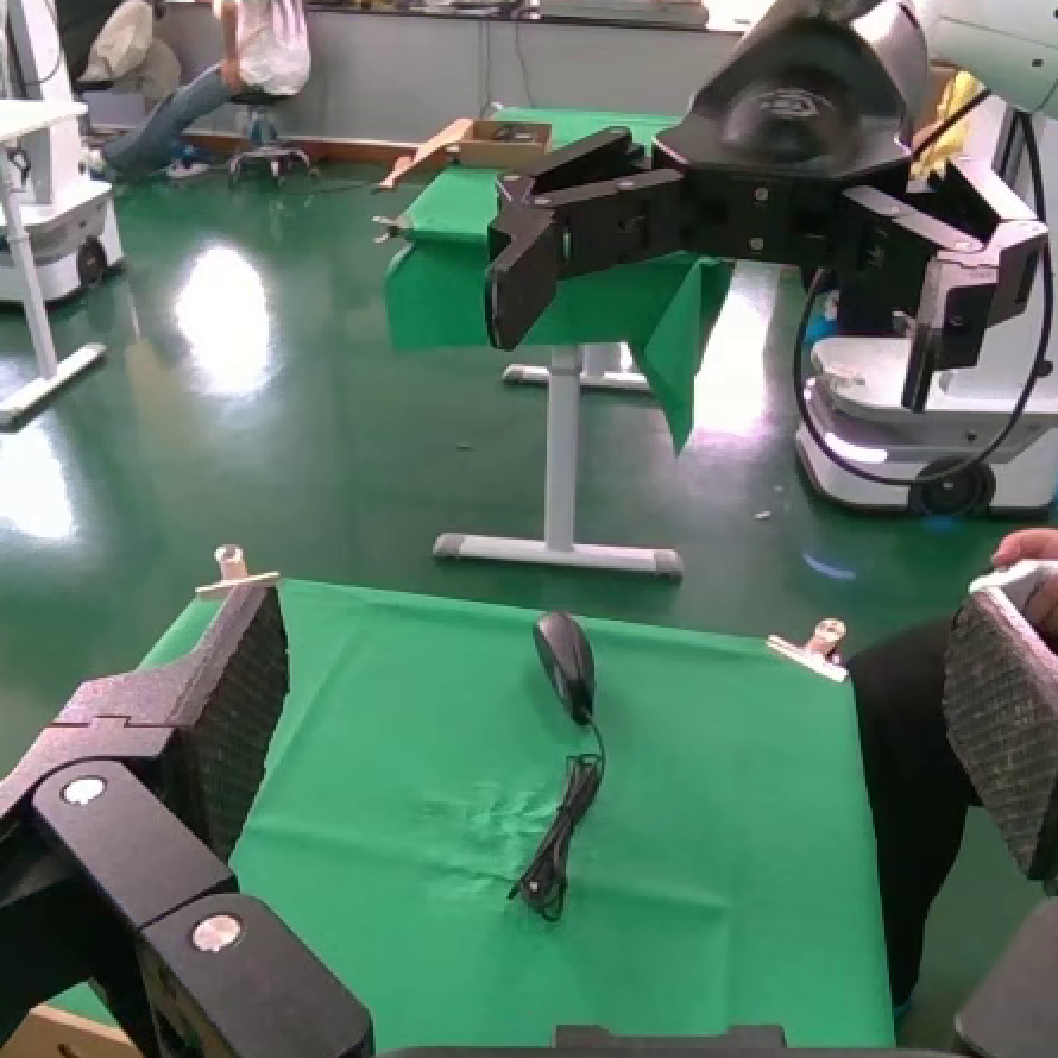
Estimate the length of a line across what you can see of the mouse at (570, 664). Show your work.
Actual span ≈ 8.8 cm
Edges: (549, 615), (591, 713)
Span in pixels = √((591 - 549)² + (713 - 615)²) = 107 px
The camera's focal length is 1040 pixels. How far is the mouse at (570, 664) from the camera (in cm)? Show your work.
Distance = focal length · actual span / span in pixels = 1040 · 8.8 / 107 = 85.5 cm
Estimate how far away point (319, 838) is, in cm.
70.4
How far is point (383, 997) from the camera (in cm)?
60.9
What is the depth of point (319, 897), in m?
0.664
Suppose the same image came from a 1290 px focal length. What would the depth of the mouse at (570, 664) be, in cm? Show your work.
Distance = focal length · actual span / span in pixels = 1290 · 8.8 / 107 = 106.1 cm
